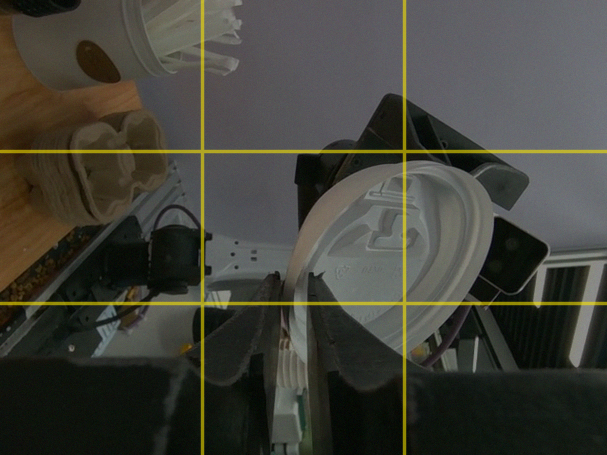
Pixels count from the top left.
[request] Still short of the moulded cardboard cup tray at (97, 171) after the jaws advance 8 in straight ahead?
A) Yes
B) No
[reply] A
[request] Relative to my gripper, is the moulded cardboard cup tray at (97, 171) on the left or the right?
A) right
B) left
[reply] B
